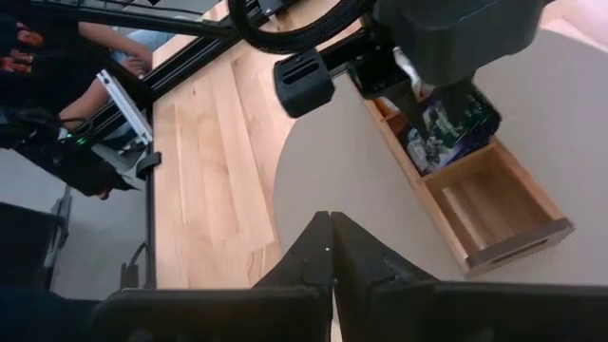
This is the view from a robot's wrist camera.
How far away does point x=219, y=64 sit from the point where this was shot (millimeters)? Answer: approximately 597 millimeters
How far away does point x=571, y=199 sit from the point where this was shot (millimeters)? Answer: approximately 259 millimeters
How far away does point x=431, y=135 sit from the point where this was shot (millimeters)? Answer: approximately 292 millimeters
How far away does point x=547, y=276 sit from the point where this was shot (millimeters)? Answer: approximately 246 millimeters
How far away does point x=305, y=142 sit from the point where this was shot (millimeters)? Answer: approximately 417 millimeters
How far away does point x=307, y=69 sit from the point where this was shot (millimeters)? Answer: approximately 176 millimeters
